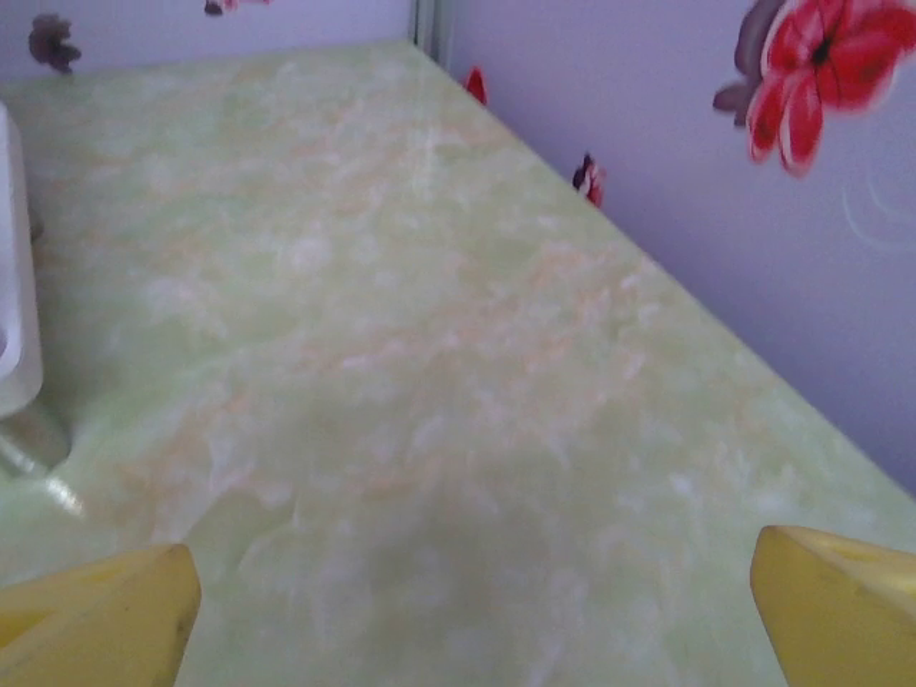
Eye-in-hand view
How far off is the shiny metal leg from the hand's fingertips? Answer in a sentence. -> The separation between the fingertips and the shiny metal leg measures 207mm.
